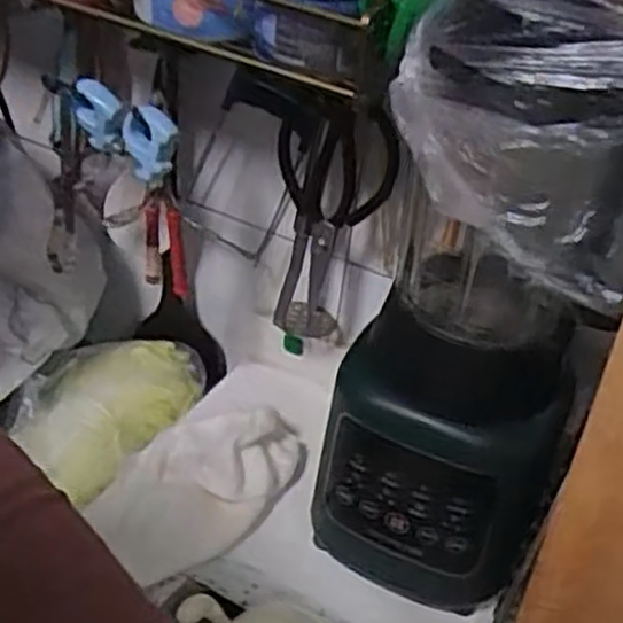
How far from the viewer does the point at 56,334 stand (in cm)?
84.7

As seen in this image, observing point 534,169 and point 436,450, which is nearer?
point 534,169

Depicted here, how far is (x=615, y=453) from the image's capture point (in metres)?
0.43

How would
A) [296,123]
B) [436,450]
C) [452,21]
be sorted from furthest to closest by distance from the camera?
[296,123], [436,450], [452,21]

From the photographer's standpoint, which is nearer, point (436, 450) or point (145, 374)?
point (436, 450)

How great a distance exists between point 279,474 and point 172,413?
0.17 m

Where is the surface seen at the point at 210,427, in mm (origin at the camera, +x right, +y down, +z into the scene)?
(-90, 104, 786)

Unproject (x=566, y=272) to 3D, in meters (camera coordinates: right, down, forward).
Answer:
(0.144, -0.022, 0.500)

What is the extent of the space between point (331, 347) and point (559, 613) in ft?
1.42

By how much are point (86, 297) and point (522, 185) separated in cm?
55.0

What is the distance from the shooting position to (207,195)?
905mm

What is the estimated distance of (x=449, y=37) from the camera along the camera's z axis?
0.49 metres

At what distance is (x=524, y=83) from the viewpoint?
1.498 feet

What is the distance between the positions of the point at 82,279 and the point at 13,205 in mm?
106

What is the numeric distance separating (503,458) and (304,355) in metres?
0.34

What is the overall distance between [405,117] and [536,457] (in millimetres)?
237

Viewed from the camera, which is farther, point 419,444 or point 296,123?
point 296,123

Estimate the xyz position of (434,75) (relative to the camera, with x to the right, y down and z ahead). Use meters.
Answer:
(0.068, -0.130, 0.498)

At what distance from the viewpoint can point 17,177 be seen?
0.81 m

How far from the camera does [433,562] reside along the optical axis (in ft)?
2.08

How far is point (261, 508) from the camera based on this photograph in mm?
713

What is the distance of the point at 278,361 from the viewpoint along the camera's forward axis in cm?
90.5

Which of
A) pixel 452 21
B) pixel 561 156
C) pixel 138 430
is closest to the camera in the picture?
pixel 561 156
